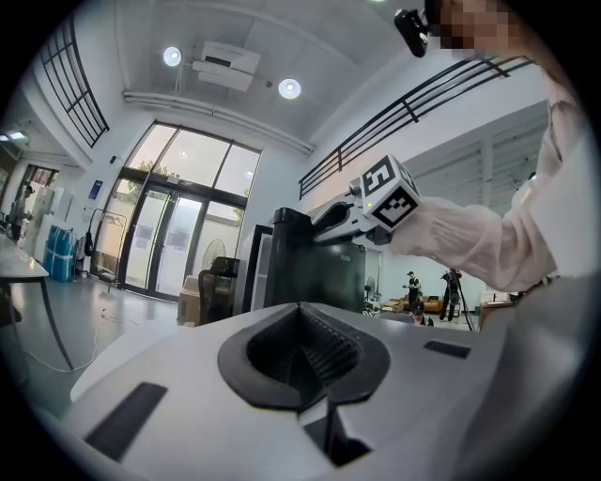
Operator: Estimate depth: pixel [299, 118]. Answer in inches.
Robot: 152.6 inches
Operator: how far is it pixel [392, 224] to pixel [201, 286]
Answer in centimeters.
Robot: 136.5 centimeters
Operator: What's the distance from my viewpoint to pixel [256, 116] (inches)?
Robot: 139.4 inches
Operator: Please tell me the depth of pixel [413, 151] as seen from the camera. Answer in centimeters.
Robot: 122.5 centimeters
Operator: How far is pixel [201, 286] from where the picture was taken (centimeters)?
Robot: 103.3 centimeters
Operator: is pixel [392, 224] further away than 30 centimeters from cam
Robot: No
